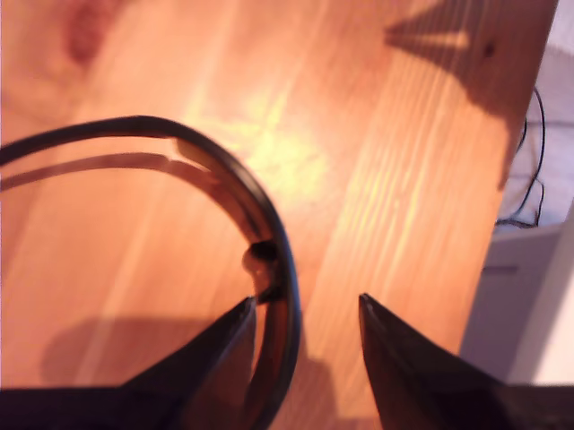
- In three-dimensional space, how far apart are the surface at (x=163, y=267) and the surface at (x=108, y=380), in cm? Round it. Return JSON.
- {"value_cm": 6}
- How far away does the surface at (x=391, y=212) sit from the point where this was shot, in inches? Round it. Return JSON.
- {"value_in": 9}
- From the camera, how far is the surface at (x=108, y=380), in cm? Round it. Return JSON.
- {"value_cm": 19}
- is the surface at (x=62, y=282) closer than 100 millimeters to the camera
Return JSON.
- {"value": false}
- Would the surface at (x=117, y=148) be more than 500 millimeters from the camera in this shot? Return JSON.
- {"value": false}
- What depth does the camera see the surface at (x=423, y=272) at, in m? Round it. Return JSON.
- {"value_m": 0.22}
